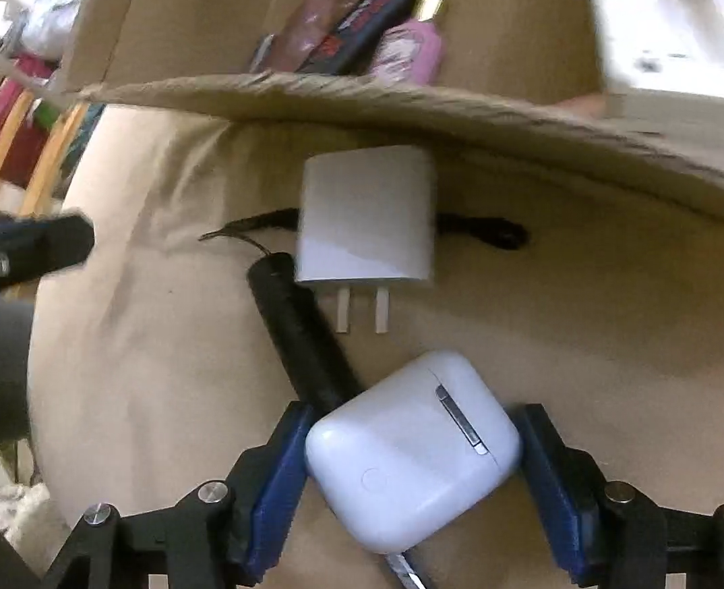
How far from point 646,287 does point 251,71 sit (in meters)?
0.187

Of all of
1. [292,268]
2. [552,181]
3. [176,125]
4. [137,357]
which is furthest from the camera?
[176,125]

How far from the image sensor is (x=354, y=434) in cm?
9.5

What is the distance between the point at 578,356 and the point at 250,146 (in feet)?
0.501

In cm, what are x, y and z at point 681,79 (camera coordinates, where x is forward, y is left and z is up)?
(5.9, -6.5, 4.7)

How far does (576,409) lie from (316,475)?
0.238 feet

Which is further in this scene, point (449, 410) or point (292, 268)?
point (292, 268)

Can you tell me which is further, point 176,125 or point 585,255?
point 176,125

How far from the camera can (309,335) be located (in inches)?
4.92

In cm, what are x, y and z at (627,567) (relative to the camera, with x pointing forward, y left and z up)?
(4.4, -4.0, -4.3)

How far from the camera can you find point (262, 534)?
0.219ft

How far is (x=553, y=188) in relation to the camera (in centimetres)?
11.6

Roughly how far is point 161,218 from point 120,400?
0.090 metres

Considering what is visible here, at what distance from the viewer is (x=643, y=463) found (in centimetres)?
9.0

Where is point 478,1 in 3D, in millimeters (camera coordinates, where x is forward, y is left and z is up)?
(126, -40, 114)

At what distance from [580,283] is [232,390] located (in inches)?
4.92

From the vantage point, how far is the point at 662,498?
85 mm

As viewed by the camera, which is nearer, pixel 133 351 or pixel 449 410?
pixel 449 410

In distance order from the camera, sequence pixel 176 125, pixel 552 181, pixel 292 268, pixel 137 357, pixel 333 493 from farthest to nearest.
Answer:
1. pixel 176 125
2. pixel 137 357
3. pixel 292 268
4. pixel 552 181
5. pixel 333 493

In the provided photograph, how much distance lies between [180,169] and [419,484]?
17.9 cm

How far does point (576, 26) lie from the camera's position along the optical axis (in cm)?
11.1

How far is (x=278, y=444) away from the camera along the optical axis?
0.092 metres

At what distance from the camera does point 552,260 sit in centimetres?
11.2
